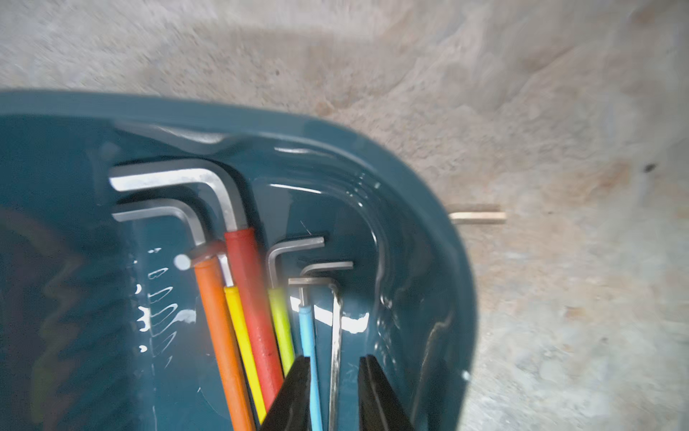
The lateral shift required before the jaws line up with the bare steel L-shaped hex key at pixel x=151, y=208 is 8.6 cm left.
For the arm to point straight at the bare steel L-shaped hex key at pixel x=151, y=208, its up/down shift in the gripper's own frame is 4.4 cm up.
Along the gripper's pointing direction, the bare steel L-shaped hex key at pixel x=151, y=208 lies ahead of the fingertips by 4.0 cm.
